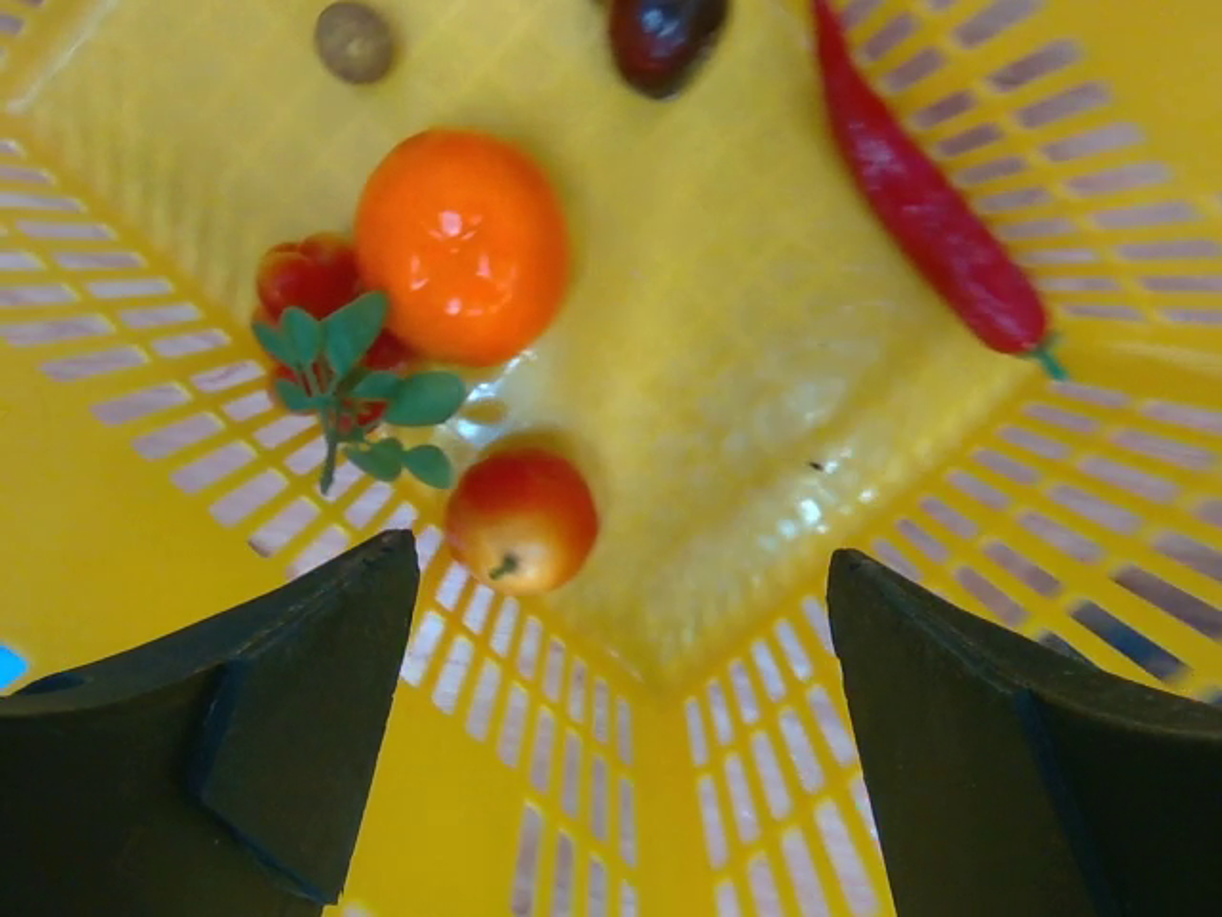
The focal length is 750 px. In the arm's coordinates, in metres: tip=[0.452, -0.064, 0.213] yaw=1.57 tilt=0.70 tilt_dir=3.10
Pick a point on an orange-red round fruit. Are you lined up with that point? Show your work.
Orange-red round fruit: pixel (461, 218)
Where the gripper would land if it went straight down: (610, 435)
Error right in the picture ≈ -0.053 m
Error up in the picture ≈ 0.082 m
Picture right, in the arm's axes = (cos(yaw), sin(yaw)) = (cos(1.57), sin(1.57)) = (0.001, 1.000)
Picture up, in the arm's axes = (-sin(yaw), cos(yaw)) = (-1.000, 0.001)
Move = error right × picture right + error up × picture up = -0.053 × (0.001, 1.000) + 0.082 × (-1.000, 0.001) = (-0.082, -0.053) m
Target = tip + move = (0.452, -0.064) + (-0.082, -0.053) = (0.370, -0.117) m
Distance to move = √((-0.082)² + (-0.053)²) = 0.098 m
Lined up (within 0.02 m)? 0.098 ≥ 0.02, so no
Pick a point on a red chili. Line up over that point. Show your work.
Red chili: pixel (919, 205)
Where the gripper would land if it went straight down: (610, 435)
Error right in the picture ≈ 0.119 m
Error up in the picture ≈ 0.096 m
Picture right, in the arm's axes = (cos(yaw), sin(yaw)) = (cos(1.57), sin(1.57)) = (0.001, 1.000)
Picture up, in the arm's axes = (-sin(yaw), cos(yaw)) = (-1.000, 0.001)
Move = error right × picture right + error up × picture up = 0.119 × (0.001, 1.000) + 0.096 × (-1.000, 0.001) = (-0.096, 0.119) m
Target = tip + move = (0.452, -0.064) + (-0.096, 0.119) = (0.356, 0.055) m
Distance to move = √((-0.096)² + 0.119²) = 0.153 m
Already lined up (within 0.02 m)? 0.153 ≥ 0.02, so no
